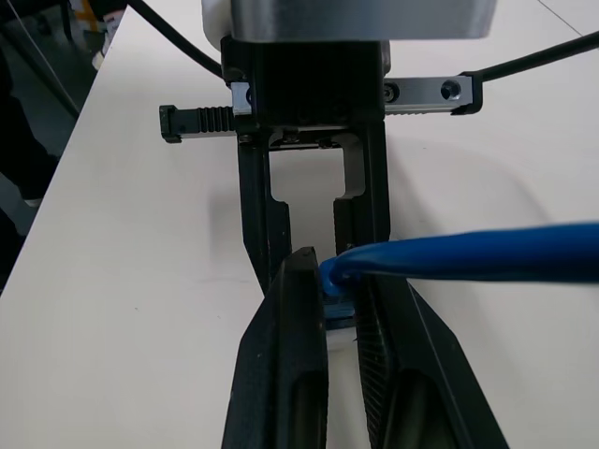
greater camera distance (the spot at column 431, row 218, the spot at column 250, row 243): the spot at column 431, row 218
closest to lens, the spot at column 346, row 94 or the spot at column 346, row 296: the spot at column 346, row 296
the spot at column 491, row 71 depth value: 0.160 m
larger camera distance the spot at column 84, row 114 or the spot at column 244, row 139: the spot at column 84, row 114
